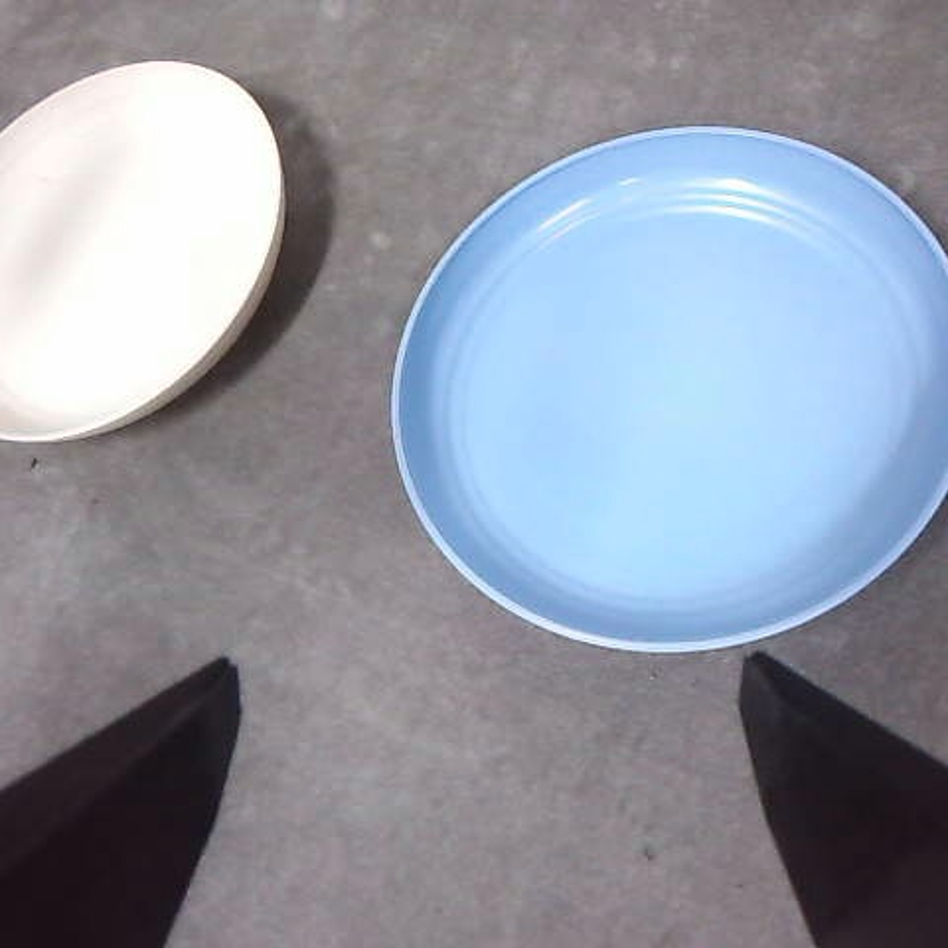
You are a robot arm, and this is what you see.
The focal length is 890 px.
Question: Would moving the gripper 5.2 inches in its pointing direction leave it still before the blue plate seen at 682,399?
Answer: yes

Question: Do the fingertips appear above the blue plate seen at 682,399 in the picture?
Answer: no

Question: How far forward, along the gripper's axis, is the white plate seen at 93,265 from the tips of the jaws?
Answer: 13.1 inches

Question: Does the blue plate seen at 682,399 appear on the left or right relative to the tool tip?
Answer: right

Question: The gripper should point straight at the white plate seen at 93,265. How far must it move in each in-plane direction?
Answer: left 7.5 inches, up 0.3 inches

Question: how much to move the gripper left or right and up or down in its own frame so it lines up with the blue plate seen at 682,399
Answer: right 2.8 inches, down 0.9 inches

